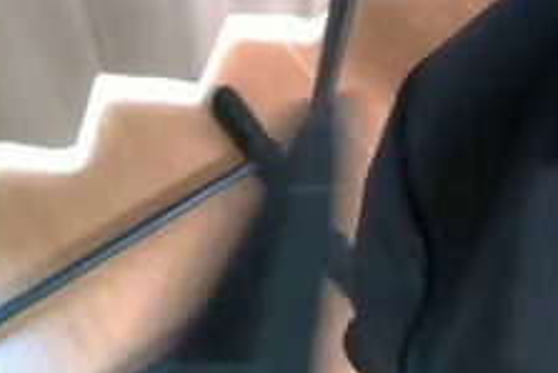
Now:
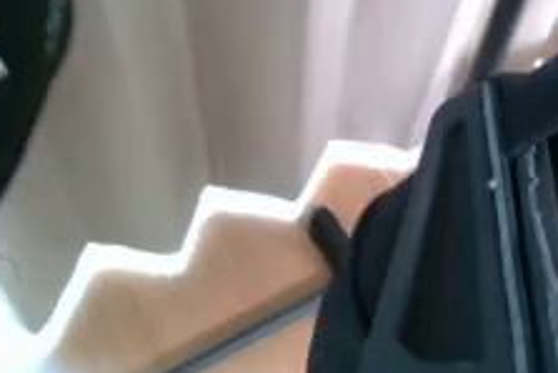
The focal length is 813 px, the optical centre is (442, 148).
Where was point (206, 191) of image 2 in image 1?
[99, 80]
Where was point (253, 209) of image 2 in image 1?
[153, 94]
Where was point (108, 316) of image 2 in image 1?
[4, 216]
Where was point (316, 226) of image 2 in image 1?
[219, 107]
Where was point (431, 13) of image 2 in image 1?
out of view
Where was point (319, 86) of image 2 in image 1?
out of view
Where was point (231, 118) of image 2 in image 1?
out of view
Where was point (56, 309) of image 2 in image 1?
out of view
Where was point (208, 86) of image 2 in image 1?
out of view
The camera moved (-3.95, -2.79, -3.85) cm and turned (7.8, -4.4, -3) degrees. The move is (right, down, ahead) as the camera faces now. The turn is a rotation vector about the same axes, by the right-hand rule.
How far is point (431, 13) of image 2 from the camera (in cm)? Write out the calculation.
In image 1: out of view, so can't triangulate
Estimated depth ≈ 103.2 cm
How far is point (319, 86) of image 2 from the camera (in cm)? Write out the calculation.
In image 1: out of view, so can't triangulate
Estimated depth ≈ 103.4 cm
